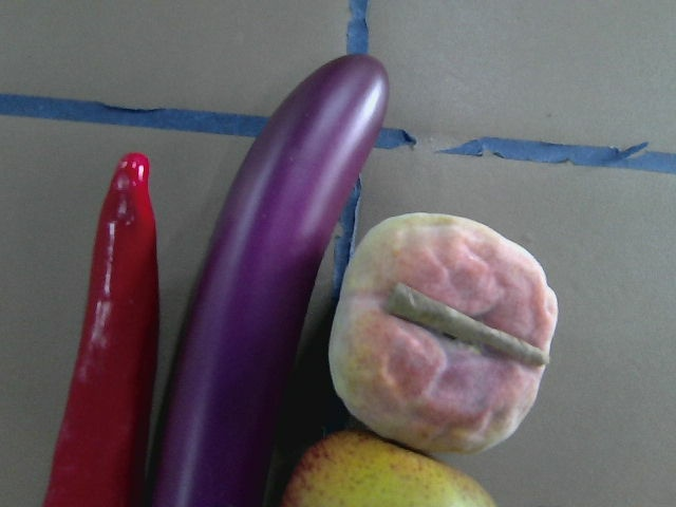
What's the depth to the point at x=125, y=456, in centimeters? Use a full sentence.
The range from the camera to the point at x=125, y=456 is 16.9 cm.
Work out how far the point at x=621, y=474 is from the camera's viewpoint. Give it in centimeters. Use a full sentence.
Looking through the camera, the point at x=621, y=474 is about 20.4 cm away.
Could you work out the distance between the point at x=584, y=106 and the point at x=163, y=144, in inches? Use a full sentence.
The real-world distance between the point at x=584, y=106 and the point at x=163, y=144 is approximately 7.8 in.
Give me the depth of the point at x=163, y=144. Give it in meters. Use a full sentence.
The estimated depth of the point at x=163, y=144 from the camera is 0.214 m.
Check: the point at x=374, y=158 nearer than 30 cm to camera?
yep
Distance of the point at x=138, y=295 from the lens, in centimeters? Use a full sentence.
In camera coordinates, the point at x=138, y=295 has a depth of 17.7 cm.
